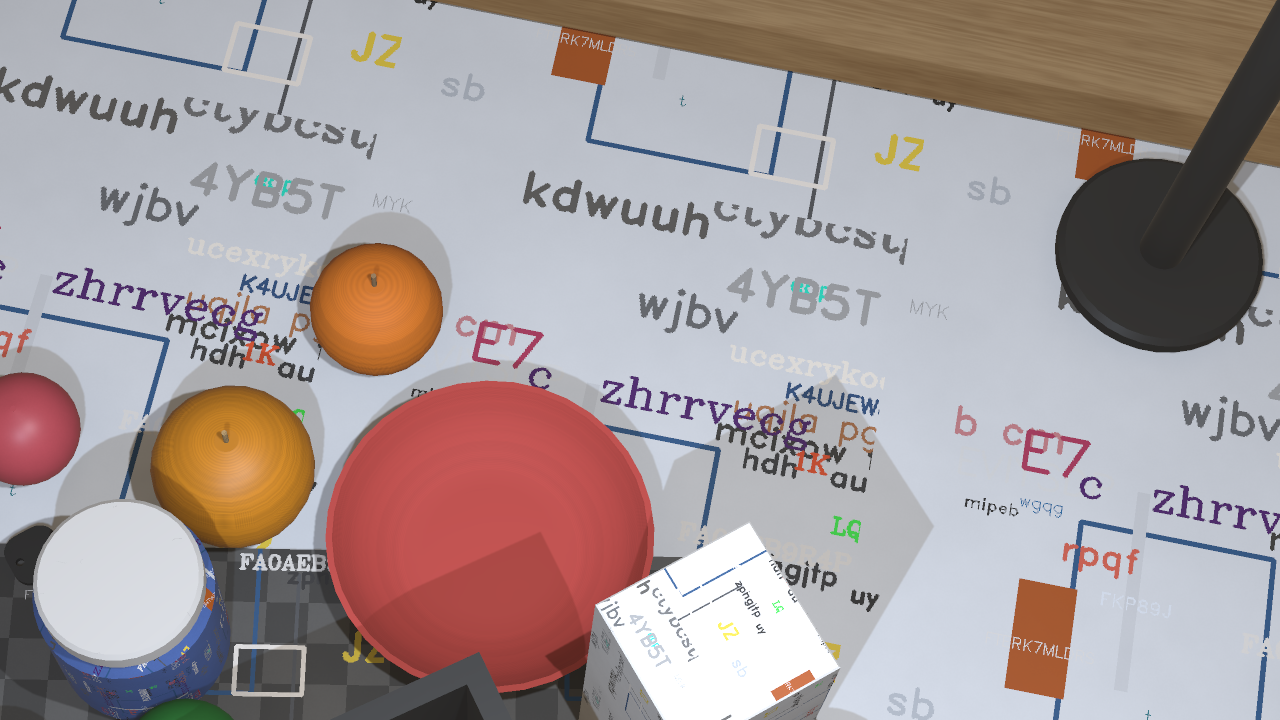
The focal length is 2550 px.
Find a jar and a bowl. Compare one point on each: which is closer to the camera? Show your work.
Jar: at (130, 607), depth ≈ 109.9 cm
Bowl: at (487, 531), depth ≈ 122.3 cm
Depths: 109.9 < 122.3
Closer: jar
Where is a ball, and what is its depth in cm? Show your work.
Position in the image: (35, 428)
Edges: (40, 375), (40, 482)
Apparent span = 482 - 375 = 107 px
Real span ≈ 5.0 cm
Depth = focal length × real span / apparent span = 2550 × 5.0 / 107 = 119.2 cm
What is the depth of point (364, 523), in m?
1.209
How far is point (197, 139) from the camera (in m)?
1.298
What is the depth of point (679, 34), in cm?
210.1
